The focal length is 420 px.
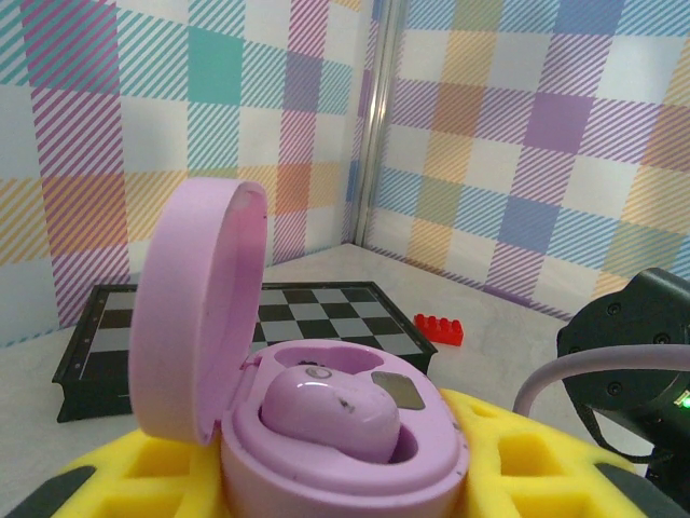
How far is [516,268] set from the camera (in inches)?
30.77

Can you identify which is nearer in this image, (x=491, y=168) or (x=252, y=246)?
(x=252, y=246)

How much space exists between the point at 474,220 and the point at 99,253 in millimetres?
631

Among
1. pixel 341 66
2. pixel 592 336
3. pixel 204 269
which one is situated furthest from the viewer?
pixel 341 66

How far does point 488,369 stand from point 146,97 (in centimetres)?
52.3

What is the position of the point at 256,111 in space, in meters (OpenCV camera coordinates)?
(-0.125, -0.224, 0.637)

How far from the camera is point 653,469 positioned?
0.213m

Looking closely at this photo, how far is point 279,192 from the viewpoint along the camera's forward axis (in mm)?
733

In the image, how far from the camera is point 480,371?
1.650ft

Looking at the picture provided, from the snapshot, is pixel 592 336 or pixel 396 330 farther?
pixel 396 330

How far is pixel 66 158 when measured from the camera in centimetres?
44.8

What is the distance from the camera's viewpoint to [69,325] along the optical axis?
19.75 inches

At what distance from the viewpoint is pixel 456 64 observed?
0.770 metres

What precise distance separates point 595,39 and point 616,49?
0.034 meters

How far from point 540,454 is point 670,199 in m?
0.739

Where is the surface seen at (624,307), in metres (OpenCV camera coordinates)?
(0.130, 0.021, 0.191)

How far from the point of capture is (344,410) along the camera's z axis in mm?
59

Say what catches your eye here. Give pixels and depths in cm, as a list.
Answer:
- open pink charging case (345, 479): 5.1 cm
